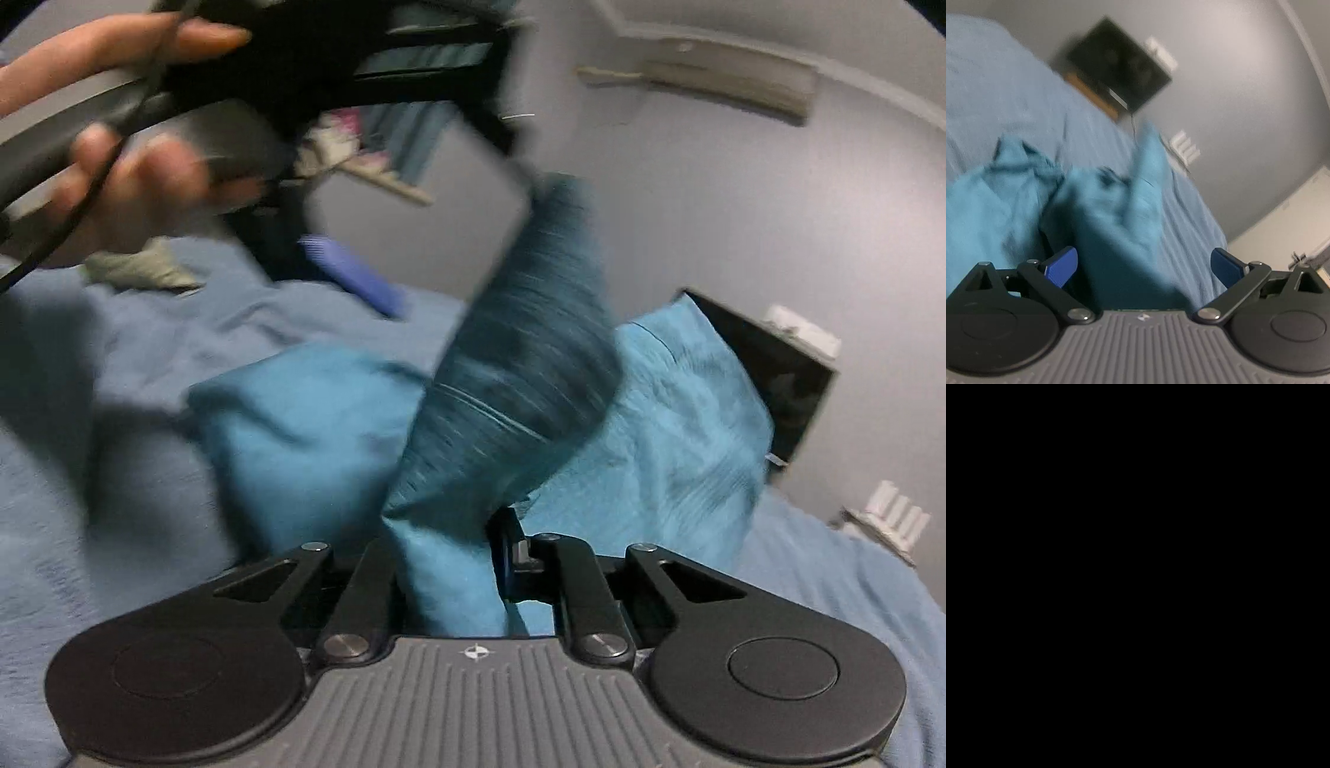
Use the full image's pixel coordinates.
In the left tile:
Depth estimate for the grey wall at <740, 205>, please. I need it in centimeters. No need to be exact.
174 centimeters.
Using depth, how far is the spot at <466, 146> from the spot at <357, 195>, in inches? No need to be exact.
25 inches.
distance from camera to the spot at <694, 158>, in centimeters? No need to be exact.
187 centimeters.
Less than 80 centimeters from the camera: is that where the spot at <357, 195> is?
No.
